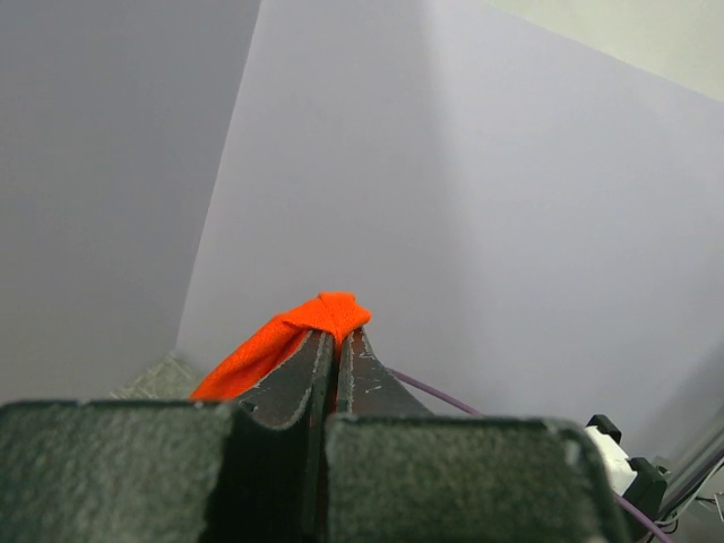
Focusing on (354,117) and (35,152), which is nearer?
(35,152)

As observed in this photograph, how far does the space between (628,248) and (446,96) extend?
0.383 m

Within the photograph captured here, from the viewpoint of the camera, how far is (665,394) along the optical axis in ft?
2.500

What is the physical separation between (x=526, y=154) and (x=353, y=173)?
0.961 ft

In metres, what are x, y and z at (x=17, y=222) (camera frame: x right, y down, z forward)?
(-0.407, -0.062, 0.520)

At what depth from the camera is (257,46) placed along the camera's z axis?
774 mm

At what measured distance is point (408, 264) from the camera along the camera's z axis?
819 millimetres

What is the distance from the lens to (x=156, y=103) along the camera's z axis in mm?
639

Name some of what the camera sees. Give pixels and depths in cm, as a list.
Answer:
- cloth (296, 329): 13.2 cm

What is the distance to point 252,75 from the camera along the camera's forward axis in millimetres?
791

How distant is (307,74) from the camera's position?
0.764 metres

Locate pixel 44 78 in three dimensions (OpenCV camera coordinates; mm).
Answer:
(-344, -213, 476)

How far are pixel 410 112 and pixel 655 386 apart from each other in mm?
635

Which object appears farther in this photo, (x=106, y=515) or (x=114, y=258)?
(x=114, y=258)

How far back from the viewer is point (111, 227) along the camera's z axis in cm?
66.9

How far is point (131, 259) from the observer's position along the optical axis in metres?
0.747

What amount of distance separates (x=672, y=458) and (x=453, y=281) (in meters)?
0.511

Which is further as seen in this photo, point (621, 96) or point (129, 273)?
point (129, 273)
